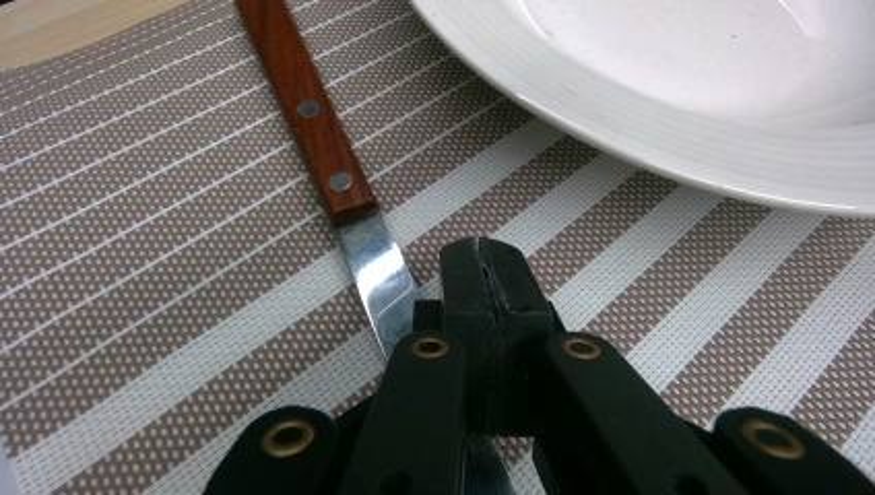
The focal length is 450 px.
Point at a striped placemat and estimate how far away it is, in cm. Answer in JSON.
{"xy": [184, 320], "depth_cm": 10.8}
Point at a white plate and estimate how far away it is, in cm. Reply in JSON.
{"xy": [713, 87], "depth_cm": 14.0}
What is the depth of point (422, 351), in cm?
6.8
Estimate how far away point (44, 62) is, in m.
0.17
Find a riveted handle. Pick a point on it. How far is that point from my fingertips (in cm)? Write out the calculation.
Where the fingertips would meet: at (475, 277), depth: about 11.4 cm
Riveted handle: at (310, 116), depth: about 13.0 cm
Forward = object depth - fingertip depth = 13.0 - 11.4 = 1.6 cm
Right of the fingertips: about -4.6 cm
Down from the fingertips: about -4.6 cm
Total distance = sqrt(forward^2 + right^2 + down^2) = sqrt(1.6^2 + (-4.6)^2 + (-4.6)^2) = 6.7 cm
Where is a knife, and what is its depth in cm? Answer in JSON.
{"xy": [372, 252], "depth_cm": 11.5}
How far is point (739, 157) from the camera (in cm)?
9.6
